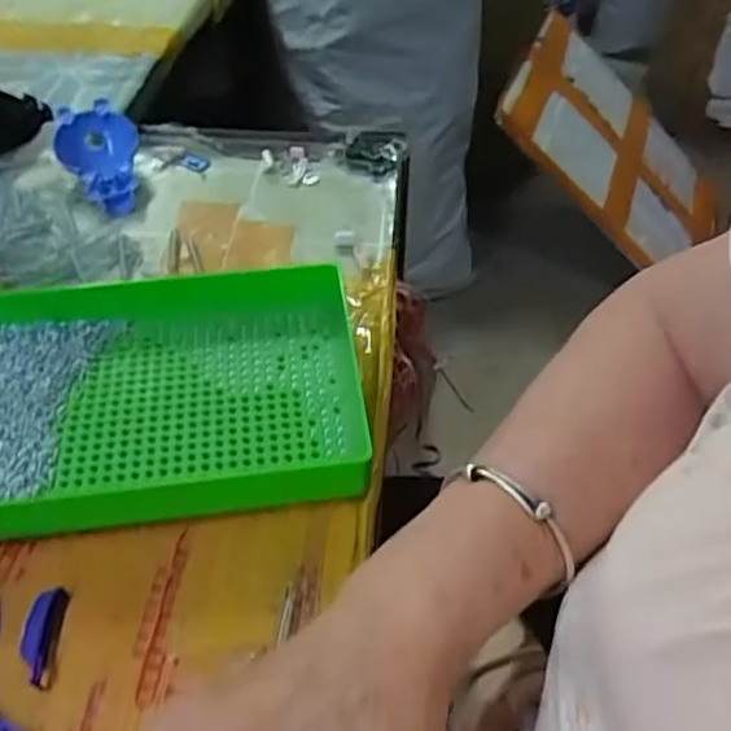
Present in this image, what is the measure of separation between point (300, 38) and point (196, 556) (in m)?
0.93

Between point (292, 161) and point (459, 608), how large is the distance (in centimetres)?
40.4

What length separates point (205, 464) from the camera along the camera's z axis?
37.0cm

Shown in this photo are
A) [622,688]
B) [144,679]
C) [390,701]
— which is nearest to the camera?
[622,688]

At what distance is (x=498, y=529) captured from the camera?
10.68 inches

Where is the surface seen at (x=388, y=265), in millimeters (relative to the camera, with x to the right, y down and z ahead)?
(15, -66, 483)

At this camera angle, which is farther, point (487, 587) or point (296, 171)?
point (296, 171)

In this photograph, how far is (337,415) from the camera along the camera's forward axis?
39.3 centimetres

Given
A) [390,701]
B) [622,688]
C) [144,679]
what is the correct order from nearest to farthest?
[622,688], [390,701], [144,679]

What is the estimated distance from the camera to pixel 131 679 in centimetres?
31.2

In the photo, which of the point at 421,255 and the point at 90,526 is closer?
the point at 90,526

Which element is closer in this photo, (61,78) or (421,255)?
(61,78)

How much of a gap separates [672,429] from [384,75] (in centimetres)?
95.7

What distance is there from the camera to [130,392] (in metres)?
0.40

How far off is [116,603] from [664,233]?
1.34 m

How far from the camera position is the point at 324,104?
1140 millimetres

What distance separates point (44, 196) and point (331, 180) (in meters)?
0.21

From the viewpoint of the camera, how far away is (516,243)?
158.6 centimetres

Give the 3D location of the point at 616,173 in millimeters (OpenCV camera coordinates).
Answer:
(499, -383, 1454)

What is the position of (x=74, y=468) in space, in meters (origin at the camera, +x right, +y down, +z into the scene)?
(-0.147, 0.052, 0.368)

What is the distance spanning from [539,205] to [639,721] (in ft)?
4.93

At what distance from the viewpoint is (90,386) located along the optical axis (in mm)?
403

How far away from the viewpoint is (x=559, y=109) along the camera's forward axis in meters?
1.39
